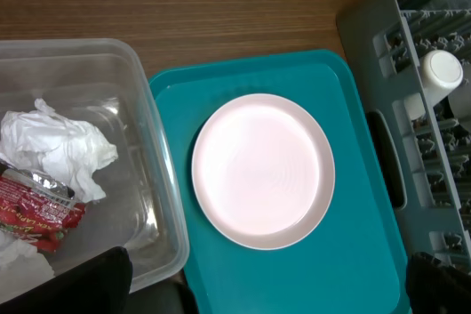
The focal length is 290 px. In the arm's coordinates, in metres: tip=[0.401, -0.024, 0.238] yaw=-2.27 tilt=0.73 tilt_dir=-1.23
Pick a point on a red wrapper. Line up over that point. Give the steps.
Red wrapper: pixel (36, 214)
Where the gripper would land: (192, 230)
Gap right in the image ≈ -0.115 m
Gap up in the image ≈ 0.011 m
Image right, in the arm's axes = (cos(yaw), sin(yaw)) = (cos(-2.27), sin(-2.27)) = (-0.644, -0.765)
Image up, in the arm's axes = (-sin(yaw), cos(yaw)) = (0.765, -0.644)
Move = gap right × image right + gap up × image up = -0.115 × (-0.644, -0.765) + 0.011 × (0.765, -0.644) = (0.082, 0.081) m
New position = tip + move = (0.401, -0.024) + (0.082, 0.081) = (0.483, 0.057) m
Length of the move = √(0.082² + 0.081²) = 0.115 m
Lined up before moving (within 0.02 m)? 0.115 ≥ 0.02, so no
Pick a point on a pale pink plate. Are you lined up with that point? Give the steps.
Pale pink plate: pixel (264, 161)
Where the gripper would land: (192, 230)
Gap right in the image ≈ 0.101 m
Gap up in the image ≈ 0.076 m
Image right, in the arm's axes = (cos(yaw), sin(yaw)) = (cos(-2.27), sin(-2.27)) = (-0.644, -0.765)
Image up, in the arm's axes = (-sin(yaw), cos(yaw)) = (0.765, -0.644)
Move = gap right × image right + gap up × image up = 0.101 × (-0.644, -0.765) + 0.076 × (0.765, -0.644) = (-0.007, -0.126) m
New position = tip + move = (0.401, -0.024) + (-0.007, -0.126) = (0.394, -0.150) m
Length of the move = √((-0.007)² + (-0.126)²) = 0.126 m
Lined up (within 0.02 m)? 0.126 ≥ 0.02, so no
